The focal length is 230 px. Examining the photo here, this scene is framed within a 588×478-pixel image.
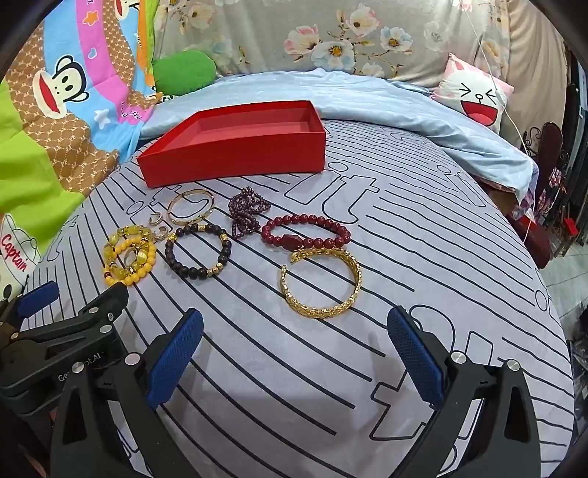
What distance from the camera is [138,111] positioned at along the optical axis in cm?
48.2

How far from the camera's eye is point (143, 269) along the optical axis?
0.167m

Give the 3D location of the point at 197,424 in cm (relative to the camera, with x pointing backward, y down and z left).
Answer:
(-9.1, 9.9, 5.5)

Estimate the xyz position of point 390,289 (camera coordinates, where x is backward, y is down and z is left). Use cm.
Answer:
(-15.4, 3.0, -6.9)

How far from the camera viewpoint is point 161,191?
0.260 metres

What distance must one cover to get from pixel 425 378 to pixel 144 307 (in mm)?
185

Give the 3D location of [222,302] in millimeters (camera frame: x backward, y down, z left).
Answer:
(-152, 38, 51)

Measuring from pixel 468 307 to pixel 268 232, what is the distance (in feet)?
0.579

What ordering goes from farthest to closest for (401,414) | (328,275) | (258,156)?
(258,156) → (328,275) → (401,414)

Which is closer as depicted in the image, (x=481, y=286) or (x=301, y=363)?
(x=301, y=363)

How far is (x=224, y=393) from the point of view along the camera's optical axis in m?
0.107

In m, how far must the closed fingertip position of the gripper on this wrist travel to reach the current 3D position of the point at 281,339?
0.022

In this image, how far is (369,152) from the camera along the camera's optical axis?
314mm

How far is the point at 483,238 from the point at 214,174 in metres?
0.322

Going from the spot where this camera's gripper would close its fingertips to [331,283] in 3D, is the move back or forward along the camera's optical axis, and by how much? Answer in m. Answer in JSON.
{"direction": "forward", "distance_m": 0.032}

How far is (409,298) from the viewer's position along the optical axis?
0.147 meters

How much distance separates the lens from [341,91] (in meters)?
0.591

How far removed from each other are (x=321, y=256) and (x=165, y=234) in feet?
0.495

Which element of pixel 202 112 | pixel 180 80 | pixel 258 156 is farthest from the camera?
pixel 180 80

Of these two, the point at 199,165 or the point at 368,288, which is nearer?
the point at 368,288

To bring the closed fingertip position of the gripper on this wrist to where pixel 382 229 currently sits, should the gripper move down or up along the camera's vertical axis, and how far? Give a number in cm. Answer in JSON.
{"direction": "up", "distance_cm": 5.3}

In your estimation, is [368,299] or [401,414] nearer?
[401,414]

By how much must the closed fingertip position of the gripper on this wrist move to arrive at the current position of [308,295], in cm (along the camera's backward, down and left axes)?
(-2.6, -0.4, -0.8)

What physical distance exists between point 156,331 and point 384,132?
18.87 inches

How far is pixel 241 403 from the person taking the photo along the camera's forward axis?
10.3 centimetres

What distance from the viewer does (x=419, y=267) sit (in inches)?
6.52

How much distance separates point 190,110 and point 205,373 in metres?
0.586
